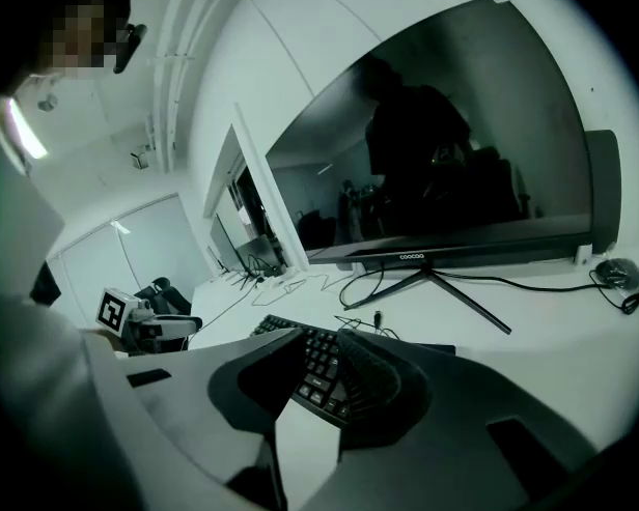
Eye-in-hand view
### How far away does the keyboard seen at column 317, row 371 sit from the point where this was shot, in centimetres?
21.5 centimetres or so.

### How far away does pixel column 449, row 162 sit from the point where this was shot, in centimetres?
16.2 centimetres or so.

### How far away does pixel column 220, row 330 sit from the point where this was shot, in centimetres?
53.4 centimetres or so.

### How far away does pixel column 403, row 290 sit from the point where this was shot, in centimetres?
34.5 centimetres or so.

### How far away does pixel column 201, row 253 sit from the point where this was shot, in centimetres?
241.5 centimetres or so.

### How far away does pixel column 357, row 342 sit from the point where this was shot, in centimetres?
8.6 centimetres or so.

